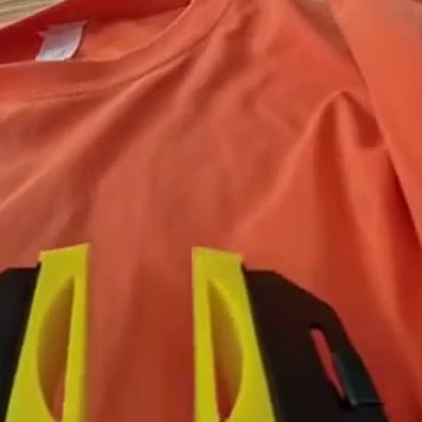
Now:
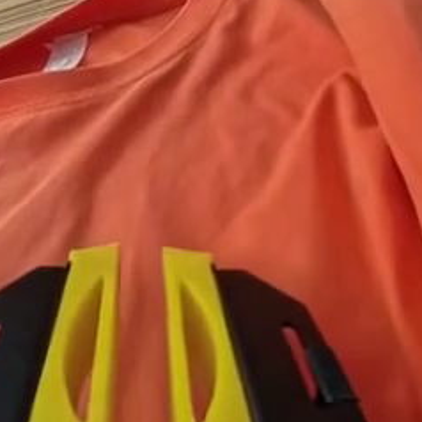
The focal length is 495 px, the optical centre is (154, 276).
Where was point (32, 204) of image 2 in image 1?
[27, 195]
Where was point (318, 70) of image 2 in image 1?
[319, 86]
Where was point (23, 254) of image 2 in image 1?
[19, 245]
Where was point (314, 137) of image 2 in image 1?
[316, 151]
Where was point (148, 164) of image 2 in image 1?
[148, 163]
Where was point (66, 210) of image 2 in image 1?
[63, 203]
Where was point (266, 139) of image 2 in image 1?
[268, 149]
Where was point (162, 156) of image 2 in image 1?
[163, 157]
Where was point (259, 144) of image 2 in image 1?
[261, 153]
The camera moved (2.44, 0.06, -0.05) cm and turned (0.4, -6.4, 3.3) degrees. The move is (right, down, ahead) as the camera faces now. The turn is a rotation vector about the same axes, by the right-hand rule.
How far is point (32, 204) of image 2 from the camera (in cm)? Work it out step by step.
In image 1: (27, 195)
Lens distortion: small
Corrected for the turn = (27, 195) rotated by (-0.4, 6.4, -3.3) degrees = (80, 206)
Parallax in x = 80 - 32 = 48 px
Pixels from centre = 80 - 154 = -74 px
Depth = (focal length · move right - pixels from centre · move ahead) / parallax = (495 · 2.44 - (-74) · (-0.05)) / 48 = (1207.8 - 3.7) / 48 = 1204.1 / 48 = 25.1 cm
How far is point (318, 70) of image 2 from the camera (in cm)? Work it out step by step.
In image 1: (319, 86)
Lens distortion: too large to triangulate
Depth by eye ≈ 23.9 cm
